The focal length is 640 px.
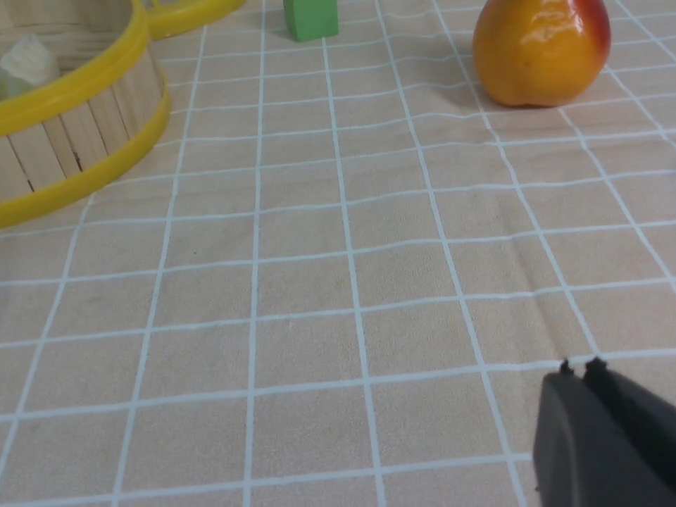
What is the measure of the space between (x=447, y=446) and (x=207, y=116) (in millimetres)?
289

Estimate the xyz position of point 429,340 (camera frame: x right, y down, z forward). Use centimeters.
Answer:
(4.0, 3.9, 28.2)

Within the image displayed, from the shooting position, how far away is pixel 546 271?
310 mm

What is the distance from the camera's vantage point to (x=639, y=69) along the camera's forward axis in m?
0.449

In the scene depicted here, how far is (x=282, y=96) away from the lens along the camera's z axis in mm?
453

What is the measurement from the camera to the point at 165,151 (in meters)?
0.409

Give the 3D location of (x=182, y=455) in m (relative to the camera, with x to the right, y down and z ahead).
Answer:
(-0.061, 0.079, 0.248)

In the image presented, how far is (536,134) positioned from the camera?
1.301 ft

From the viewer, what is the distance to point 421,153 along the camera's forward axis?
0.389 m

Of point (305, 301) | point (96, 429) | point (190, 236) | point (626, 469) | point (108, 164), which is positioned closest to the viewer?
point (626, 469)

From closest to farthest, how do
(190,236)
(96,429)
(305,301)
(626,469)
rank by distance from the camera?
(626,469) → (96,429) → (305,301) → (190,236)

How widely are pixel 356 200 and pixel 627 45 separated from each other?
26.3cm

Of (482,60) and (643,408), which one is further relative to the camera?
(482,60)

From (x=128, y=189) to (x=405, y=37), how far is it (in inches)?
10.08

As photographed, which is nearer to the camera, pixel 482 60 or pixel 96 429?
pixel 96 429

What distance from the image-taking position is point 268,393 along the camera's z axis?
10.52 inches

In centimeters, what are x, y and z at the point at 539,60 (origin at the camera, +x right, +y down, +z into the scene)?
(11.7, -11.3, 37.9)

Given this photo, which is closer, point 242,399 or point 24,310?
point 242,399

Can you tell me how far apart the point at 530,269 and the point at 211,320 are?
15.5 centimetres

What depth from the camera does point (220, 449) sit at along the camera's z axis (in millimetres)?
249

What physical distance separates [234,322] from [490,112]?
228 millimetres

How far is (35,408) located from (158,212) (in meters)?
0.133

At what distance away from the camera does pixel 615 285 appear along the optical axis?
0.984 ft
